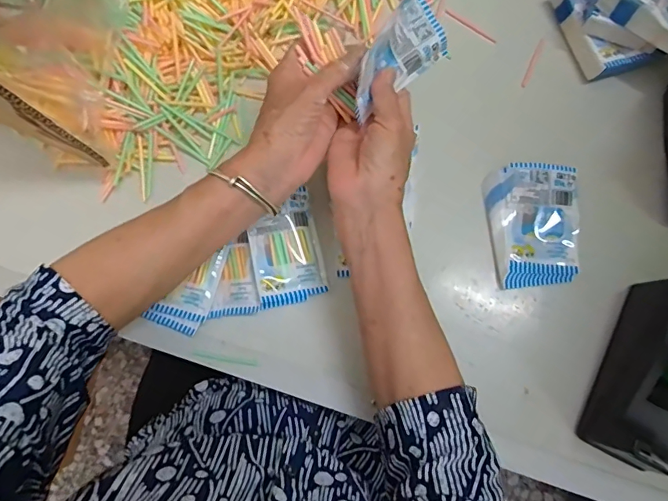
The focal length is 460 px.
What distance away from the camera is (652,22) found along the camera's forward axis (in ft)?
1.321

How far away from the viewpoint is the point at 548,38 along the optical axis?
1.547 ft

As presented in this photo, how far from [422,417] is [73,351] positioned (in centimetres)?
24.8

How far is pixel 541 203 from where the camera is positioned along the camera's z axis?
42.9 centimetres

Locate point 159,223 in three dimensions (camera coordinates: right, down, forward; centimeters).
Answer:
(-12.6, -1.9, 33.3)

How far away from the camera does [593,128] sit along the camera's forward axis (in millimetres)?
456

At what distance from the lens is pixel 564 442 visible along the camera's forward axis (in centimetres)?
40.5

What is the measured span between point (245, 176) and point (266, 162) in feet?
0.062

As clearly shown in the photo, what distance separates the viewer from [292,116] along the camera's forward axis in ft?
1.094

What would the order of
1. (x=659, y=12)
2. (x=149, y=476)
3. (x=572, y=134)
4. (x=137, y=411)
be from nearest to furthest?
(x=149, y=476), (x=659, y=12), (x=572, y=134), (x=137, y=411)

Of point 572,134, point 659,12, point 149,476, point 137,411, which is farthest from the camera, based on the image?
point 137,411

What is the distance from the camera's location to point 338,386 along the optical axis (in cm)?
41.8

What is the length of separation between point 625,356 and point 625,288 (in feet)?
0.237

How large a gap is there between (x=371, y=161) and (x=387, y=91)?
6.8 cm

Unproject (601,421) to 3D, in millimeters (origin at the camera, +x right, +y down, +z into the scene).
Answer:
(221, 142, 374)

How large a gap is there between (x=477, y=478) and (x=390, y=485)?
0.217 feet

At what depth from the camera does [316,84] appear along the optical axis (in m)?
0.338

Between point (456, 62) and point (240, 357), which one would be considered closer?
point (240, 357)

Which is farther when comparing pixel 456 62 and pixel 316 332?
pixel 456 62

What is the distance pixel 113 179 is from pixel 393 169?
0.281 metres

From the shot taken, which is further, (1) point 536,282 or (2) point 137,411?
(2) point 137,411

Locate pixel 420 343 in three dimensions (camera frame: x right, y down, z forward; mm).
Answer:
(62, 66, 324)

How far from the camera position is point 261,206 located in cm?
35.7
